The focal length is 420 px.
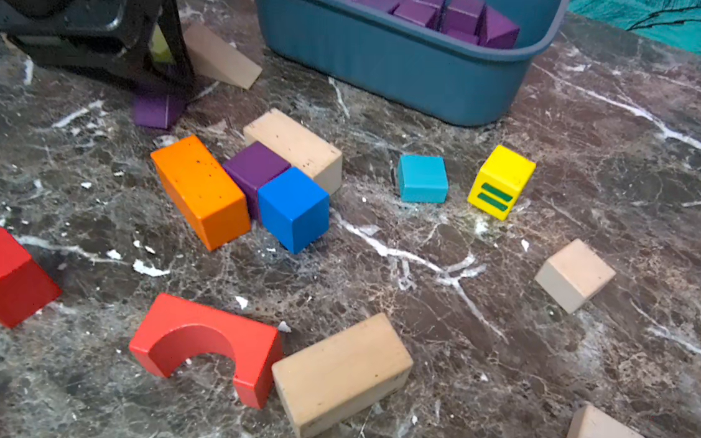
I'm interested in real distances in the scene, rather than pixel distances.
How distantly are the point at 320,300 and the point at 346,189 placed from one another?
8.4 centimetres

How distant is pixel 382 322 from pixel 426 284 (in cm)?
6.0

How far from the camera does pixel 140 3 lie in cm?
23.4

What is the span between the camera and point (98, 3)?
228mm

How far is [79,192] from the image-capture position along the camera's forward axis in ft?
0.90

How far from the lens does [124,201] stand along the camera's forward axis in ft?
0.90

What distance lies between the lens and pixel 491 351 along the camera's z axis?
0.22m

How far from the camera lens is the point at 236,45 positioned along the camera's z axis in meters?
0.39

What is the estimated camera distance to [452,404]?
0.670 feet

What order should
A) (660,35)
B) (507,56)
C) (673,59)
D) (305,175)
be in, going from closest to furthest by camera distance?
(305,175) < (507,56) < (673,59) < (660,35)

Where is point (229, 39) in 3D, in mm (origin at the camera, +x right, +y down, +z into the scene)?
(-106, -143, 395)

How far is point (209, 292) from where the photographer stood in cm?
23.6

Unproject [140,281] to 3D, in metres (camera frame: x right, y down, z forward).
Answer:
(-0.119, 0.035, 0.237)

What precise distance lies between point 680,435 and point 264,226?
256 mm

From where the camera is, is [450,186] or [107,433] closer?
[107,433]

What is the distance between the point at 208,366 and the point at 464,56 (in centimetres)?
24.1

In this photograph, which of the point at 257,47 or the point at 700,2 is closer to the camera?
the point at 257,47

